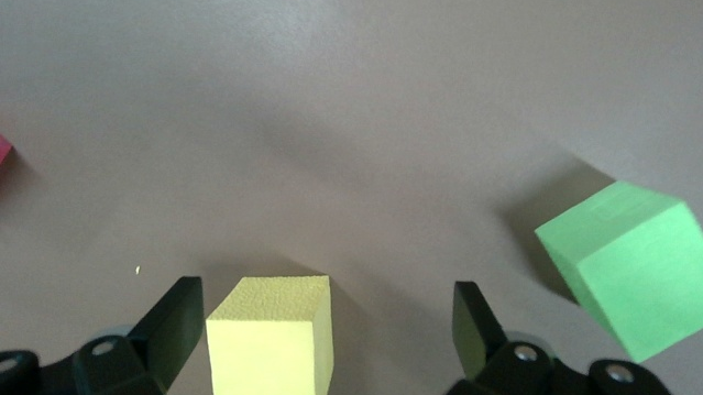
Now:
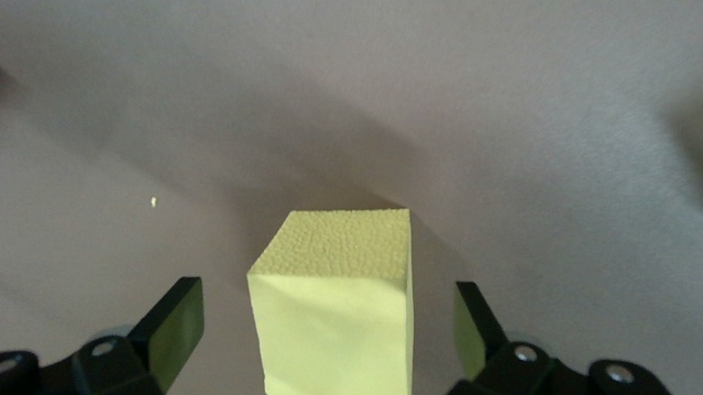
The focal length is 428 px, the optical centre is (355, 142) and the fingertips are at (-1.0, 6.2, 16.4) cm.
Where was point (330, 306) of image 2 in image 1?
[262, 343]
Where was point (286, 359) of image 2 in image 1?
[231, 385]
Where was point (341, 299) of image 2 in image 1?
[271, 338]
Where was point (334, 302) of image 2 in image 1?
[266, 340]
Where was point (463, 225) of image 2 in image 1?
[368, 288]
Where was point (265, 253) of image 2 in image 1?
[220, 306]
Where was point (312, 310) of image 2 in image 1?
[250, 346]
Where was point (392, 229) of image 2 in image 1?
[312, 289]
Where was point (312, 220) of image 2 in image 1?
[258, 283]
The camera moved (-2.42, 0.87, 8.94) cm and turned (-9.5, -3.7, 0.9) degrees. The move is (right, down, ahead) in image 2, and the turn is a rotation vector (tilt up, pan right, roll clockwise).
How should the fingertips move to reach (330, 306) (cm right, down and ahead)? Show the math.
Same point in image 1: (262, 343)
Lens distortion: small
With the camera's turn undone = (262, 343) rotated by (9.5, 3.7, -0.9) degrees = (298, 261)
Parallax in y = 261 - 306 = -45 px
Pixels from centre = 261 - 142 = 119 px
Depth = (focal length * move down - pixels from centre * move ahead) / parallax = (428 * 0.87 - 119 * 8.94) / (-45) = (372.36 - 1063.86) / (-45) = -691.5 / (-45) = 15.4 cm
Right of the camera = (x - centre x) * depth / focal length = (330 - 355) * 15.4 / 428 = -0.9 cm
Down from the camera = (y - centre y) * depth / focal length = (306 - 142) * 15.4 / 428 = 5.9 cm
Offset = (right, down, depth) - fingertips = (-0.9, 5.9, 15.4) - (-1.0, 6.2, 16.4) = (0.1, -0.3, -1.0) cm
Between the fingers? yes
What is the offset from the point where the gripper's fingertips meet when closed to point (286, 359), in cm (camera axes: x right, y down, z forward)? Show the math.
Same point in image 1: (231, 385)
Lens distortion: small
With the camera's turn undone = (231, 385) rotated by (9.5, 3.7, -0.9) degrees = (271, 297)
Parallax in y = 297 - 359 = -62 px
Pixels from centre = 297 - 142 = 155 px
Depth = (focal length * move down - pixels from centre * move ahead) / parallax = (428 * 0.87 - 155 * 8.94) / (-62) = (372.36 - 1385.7) / (-62) = -1013.34 / (-62) = 16.3 cm
Right of the camera = (x - centre x) * depth / focal length = (286 - 355) * 16.3 / 428 = -2.6 cm
Down from the camera = (y - centre y) * depth / focal length = (359 - 142) * 16.3 / 428 = 8.3 cm
Offset = (right, down, depth) - fingertips = (-2.6, 8.3, 16.3) - (-1.0, 6.2, 16.4) = (-1.6, 2.1, -0.1) cm
Between the fingers? no
